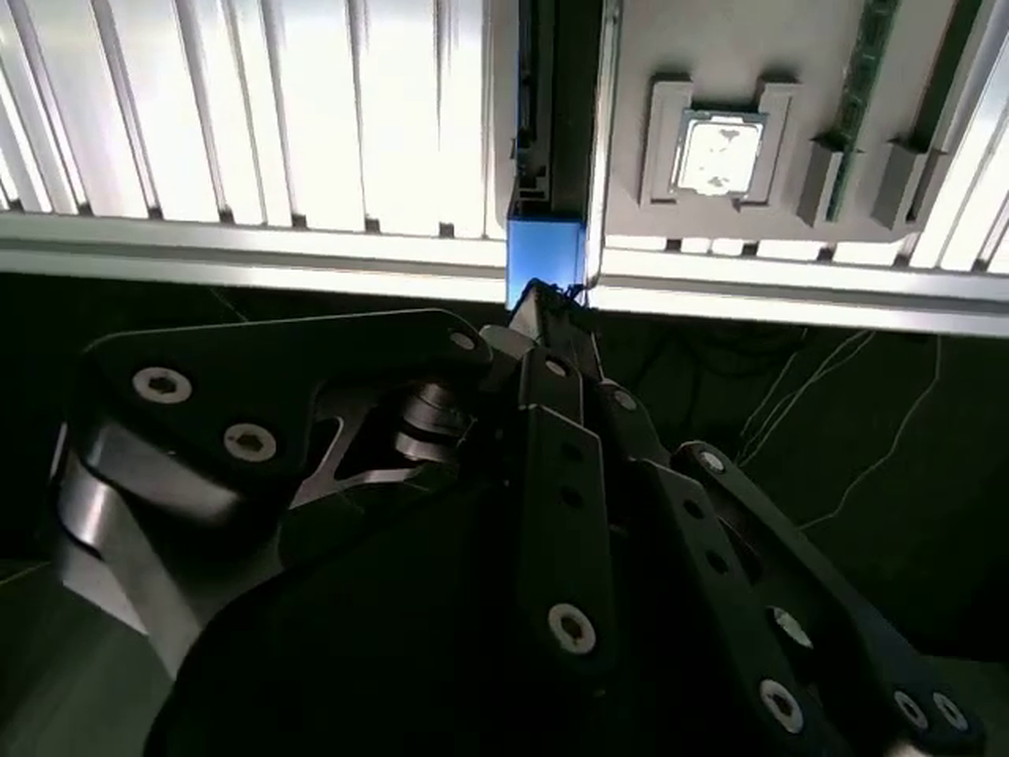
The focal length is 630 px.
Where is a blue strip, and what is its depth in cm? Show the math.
Position in the image: (544, 248)
Endpoints: (508, 263), (582, 263)
Span in pixels = 582 - 508 = 74 px
True span ≈ 2.0 cm
Distance from the camera = focal length · true span / span in pixels = 630 · 2.0 / 74 = 17.0 cm
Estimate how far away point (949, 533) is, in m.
1.49
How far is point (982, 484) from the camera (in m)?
1.40
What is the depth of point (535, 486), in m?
0.08
